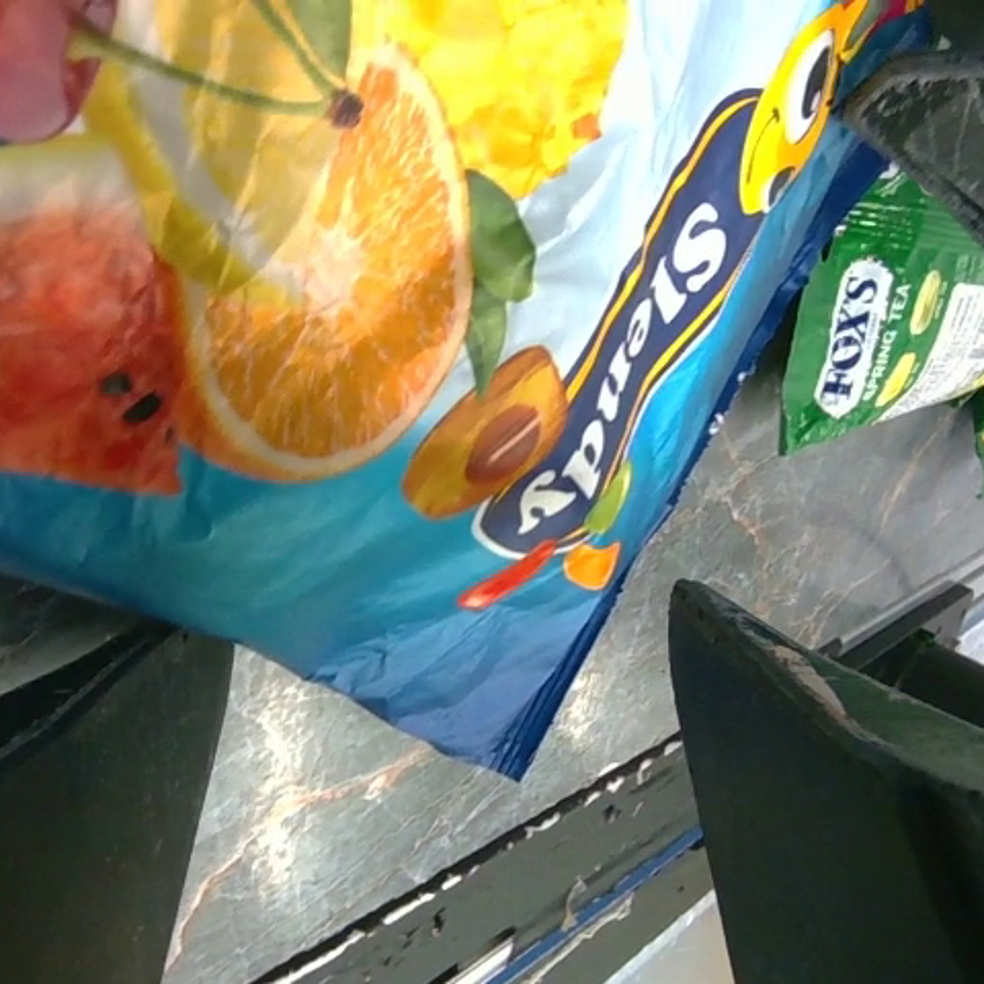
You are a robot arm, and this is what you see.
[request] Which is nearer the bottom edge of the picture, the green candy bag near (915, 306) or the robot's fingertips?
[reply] the robot's fingertips
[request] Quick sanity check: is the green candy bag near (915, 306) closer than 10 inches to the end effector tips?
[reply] yes
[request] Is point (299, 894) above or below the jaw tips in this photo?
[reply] below
